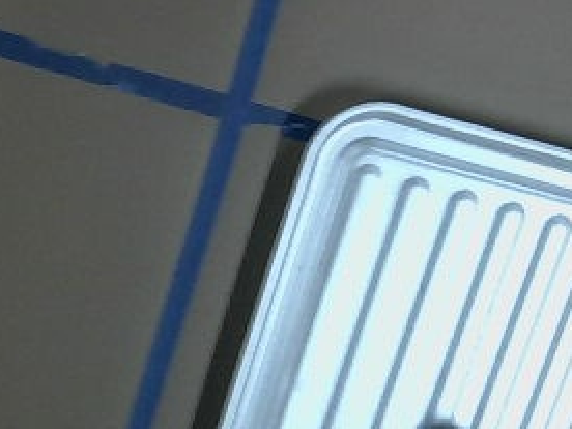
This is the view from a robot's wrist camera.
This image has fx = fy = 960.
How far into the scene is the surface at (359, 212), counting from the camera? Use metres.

0.388 metres

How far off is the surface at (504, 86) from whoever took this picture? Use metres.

0.385 metres

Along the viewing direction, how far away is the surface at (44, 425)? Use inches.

15.5 inches

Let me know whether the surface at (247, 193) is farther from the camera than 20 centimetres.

yes

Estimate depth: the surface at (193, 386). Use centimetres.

39.8 centimetres

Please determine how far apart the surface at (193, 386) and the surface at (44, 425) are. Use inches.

2.5 inches

